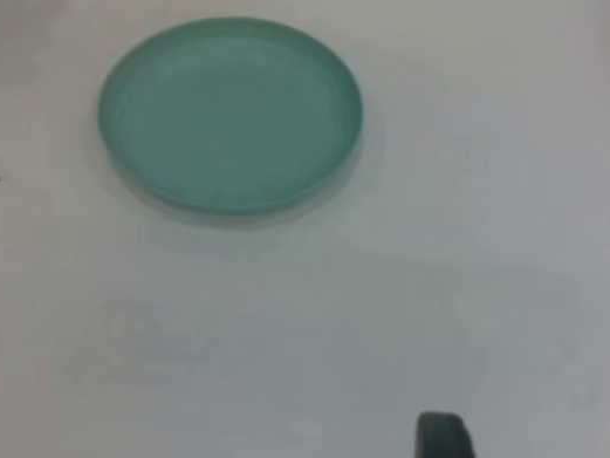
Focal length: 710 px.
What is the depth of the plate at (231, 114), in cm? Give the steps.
Physical size: about 20.3 cm
Opposite edges: (97, 116), (362, 116)
Apparent size = 362 - 97 = 265 px
Depth = focal length * physical size / apparent size = 710 * 20.3 / 265 = 54.4 cm
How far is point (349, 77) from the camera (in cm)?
58.0
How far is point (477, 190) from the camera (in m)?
0.545
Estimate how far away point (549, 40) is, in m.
0.636
